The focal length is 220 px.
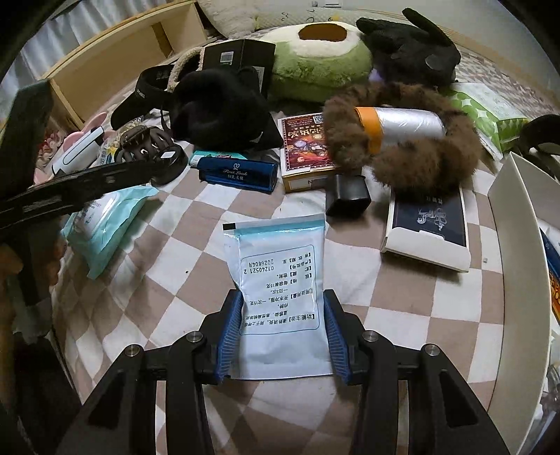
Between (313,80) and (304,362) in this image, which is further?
(313,80)

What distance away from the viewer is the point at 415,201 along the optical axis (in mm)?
115

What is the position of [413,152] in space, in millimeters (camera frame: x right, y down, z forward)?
(76, -51, 101)

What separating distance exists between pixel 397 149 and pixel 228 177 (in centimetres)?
12.9

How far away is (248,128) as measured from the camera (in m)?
0.165

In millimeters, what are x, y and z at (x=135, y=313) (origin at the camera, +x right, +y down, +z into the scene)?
(-109, 54, 128)

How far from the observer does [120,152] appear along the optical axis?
186 mm

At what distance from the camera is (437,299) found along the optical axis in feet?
0.323

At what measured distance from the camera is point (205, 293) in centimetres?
12.9

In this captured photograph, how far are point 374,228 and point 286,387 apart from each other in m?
0.107

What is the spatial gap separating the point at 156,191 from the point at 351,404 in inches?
8.75

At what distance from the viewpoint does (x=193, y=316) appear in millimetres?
121

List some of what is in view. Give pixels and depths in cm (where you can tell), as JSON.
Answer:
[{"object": "printed sachet", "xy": [280, 280], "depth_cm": 11.4}, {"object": "black block", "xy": [347, 196], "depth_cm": 12.2}, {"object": "red box", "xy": [305, 147], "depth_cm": 15.6}, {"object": "checked bed", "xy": [182, 252], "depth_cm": 14.9}, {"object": "blue case", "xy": [238, 173], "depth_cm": 16.5}, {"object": "furry brown band", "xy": [420, 165]}]

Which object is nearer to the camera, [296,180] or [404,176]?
[404,176]

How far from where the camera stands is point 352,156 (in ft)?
0.399

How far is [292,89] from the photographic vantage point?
0.186 metres

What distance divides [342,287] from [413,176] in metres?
0.076

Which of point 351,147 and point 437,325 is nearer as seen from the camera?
point 437,325
